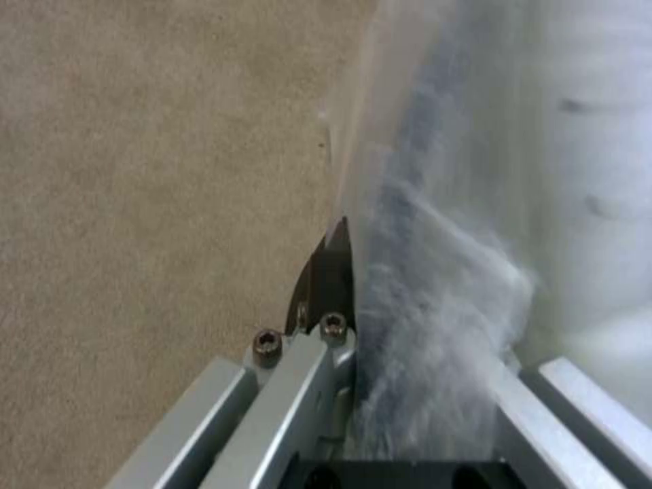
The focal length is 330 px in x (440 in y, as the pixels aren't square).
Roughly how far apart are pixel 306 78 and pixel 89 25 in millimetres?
383

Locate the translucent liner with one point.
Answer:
[435,352]

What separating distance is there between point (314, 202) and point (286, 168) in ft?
0.212

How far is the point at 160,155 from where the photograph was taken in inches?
19.94

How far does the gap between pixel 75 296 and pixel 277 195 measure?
289 mm

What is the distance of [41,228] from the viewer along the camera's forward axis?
419 mm

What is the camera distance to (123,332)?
15.81 inches

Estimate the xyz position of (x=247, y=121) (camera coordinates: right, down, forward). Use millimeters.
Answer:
(-137, -165, 582)

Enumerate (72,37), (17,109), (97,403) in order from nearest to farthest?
(97,403) < (17,109) < (72,37)

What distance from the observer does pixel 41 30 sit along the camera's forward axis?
0.529m

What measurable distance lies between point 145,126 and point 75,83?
0.387 feet

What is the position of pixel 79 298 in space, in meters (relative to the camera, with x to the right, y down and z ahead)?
(-0.301, 0.047, 0.401)

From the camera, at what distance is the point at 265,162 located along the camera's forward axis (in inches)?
22.05

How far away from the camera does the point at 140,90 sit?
1.775 ft

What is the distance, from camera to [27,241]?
40.8 centimetres

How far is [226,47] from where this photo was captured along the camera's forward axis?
25.02 inches

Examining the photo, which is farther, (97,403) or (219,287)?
(219,287)

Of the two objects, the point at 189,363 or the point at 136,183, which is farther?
the point at 136,183
